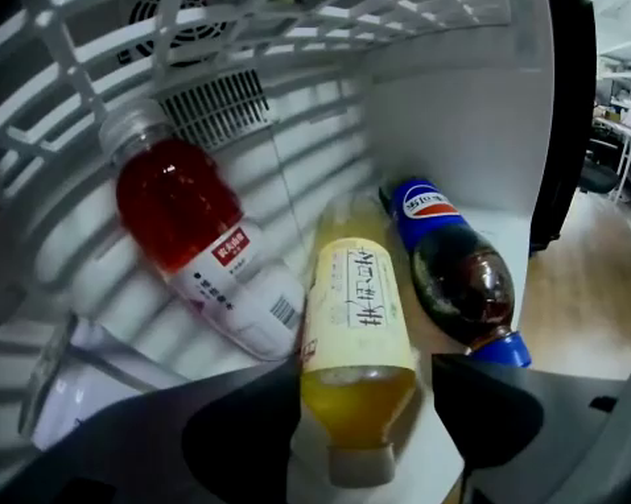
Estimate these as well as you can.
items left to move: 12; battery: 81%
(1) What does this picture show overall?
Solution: A gripper's view into a white compartment, like the inside of a fridge, with several drinks lying under a slatted white rack.
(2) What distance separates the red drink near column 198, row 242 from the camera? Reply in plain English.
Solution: Looks like 9.0 cm.
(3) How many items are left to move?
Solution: 12 items
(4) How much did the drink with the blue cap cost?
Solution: Can't tell from the photo.
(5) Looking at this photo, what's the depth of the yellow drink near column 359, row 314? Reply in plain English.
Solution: About 9.1 cm from the camera.
